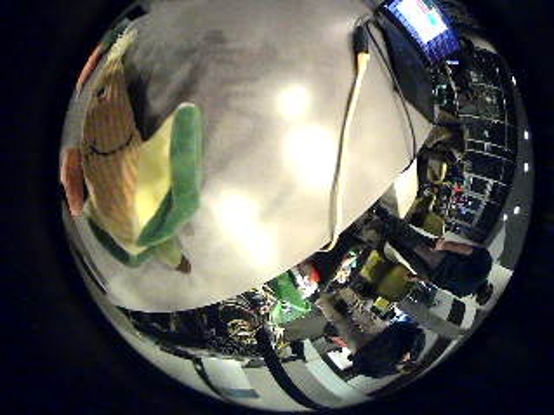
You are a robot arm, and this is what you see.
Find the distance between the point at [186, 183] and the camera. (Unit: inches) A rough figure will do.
The point at [186, 183] sits about 3 in away.
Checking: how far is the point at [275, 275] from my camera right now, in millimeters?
Roughly 175 mm from the viewpoint.
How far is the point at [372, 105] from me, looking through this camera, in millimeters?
111 mm.
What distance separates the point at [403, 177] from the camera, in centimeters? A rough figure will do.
78 cm or so.
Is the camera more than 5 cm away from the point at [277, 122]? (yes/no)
yes
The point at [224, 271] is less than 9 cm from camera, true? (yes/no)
no
